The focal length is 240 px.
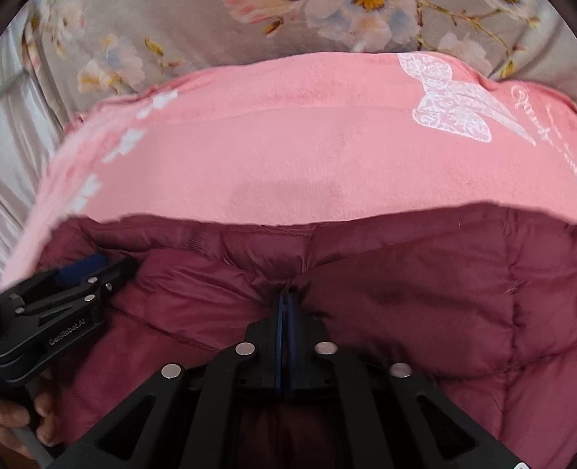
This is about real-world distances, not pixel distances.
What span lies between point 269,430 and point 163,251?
13.2 centimetres

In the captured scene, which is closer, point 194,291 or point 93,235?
point 194,291

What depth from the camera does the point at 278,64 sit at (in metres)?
0.370

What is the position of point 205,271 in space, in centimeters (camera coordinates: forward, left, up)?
(13.8, 5.1, -2.2)

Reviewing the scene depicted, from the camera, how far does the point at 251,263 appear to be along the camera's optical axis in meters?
0.141

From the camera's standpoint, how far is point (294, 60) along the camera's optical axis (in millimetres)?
360

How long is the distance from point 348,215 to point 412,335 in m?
0.100

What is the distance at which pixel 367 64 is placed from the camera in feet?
1.052

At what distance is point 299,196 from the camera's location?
0.628 feet

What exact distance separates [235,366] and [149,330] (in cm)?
8.8

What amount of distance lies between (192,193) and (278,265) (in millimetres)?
144

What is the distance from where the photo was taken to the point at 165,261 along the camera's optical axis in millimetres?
144

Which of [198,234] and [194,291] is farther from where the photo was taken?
[198,234]

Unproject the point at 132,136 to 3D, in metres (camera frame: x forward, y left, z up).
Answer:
(0.397, 0.333, 0.213)

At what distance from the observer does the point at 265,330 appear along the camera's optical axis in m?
0.090

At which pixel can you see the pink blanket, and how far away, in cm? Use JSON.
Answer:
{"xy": [305, 147], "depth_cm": 23.0}

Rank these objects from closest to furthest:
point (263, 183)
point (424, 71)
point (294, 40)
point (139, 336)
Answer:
point (139, 336) < point (263, 183) < point (424, 71) < point (294, 40)

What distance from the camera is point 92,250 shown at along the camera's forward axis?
165mm
